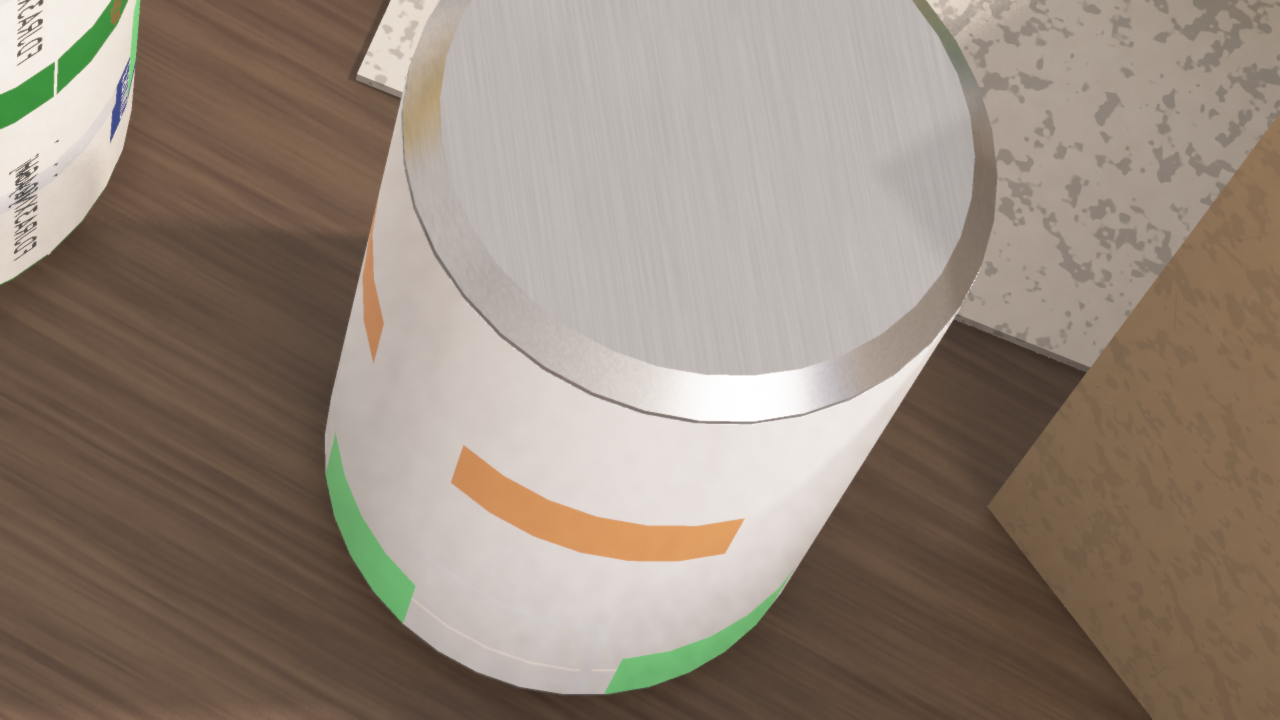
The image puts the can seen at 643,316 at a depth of 382 millimetres.
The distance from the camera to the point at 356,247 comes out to 502 millimetres.
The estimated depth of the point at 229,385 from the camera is 488 millimetres.
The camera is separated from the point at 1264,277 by 407 millimetres.
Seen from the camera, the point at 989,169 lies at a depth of 402 millimetres.
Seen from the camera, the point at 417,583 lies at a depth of 457 millimetres.
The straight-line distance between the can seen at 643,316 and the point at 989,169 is 51 millimetres.
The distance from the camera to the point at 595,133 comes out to 391 millimetres.
